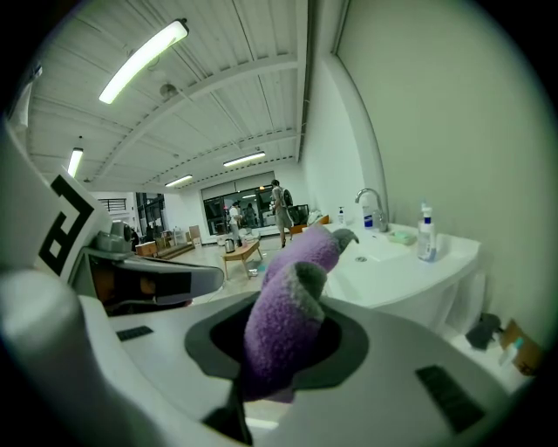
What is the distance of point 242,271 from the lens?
2.272 meters

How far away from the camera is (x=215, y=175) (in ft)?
14.524

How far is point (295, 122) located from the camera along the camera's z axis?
2525 mm

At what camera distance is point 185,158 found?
2.929 m

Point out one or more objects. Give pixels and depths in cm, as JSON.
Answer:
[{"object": "purple cloth", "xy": [287, 323], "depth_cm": 5.5}]

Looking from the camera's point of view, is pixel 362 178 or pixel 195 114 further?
pixel 195 114

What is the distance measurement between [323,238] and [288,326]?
0.065 m

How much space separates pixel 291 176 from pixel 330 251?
15.040 feet

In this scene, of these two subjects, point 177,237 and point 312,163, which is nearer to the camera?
point 312,163

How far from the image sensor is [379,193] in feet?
2.787

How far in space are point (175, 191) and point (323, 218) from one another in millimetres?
5617

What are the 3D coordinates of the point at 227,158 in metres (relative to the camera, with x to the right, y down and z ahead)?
(-1.580, -2.025, 3.591)

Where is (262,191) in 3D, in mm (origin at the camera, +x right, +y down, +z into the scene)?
(-606, -1179, 4508)

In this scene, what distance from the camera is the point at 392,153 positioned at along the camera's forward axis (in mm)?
661

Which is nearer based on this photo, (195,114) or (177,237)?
(195,114)

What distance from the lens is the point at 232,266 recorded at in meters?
2.570

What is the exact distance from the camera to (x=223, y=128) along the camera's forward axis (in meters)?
2.264

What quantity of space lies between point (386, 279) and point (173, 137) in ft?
11.674
